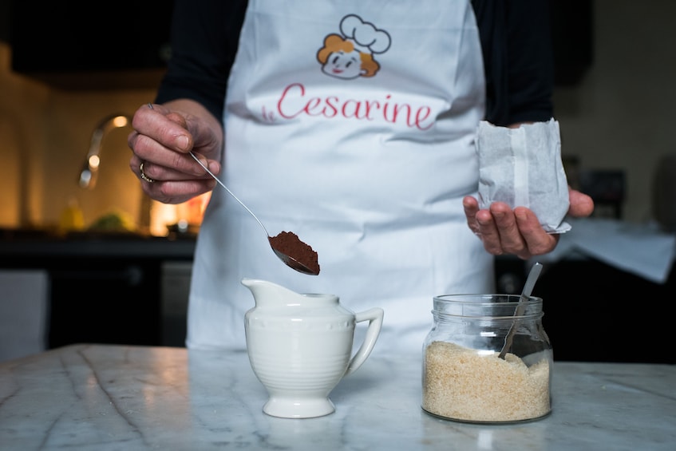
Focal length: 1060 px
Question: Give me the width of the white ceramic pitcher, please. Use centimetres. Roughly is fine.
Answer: roughly 11 cm

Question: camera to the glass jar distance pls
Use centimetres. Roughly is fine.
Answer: roughly 84 cm

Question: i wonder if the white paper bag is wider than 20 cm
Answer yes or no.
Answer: no

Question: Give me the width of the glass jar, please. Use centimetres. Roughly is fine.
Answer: roughly 11 cm

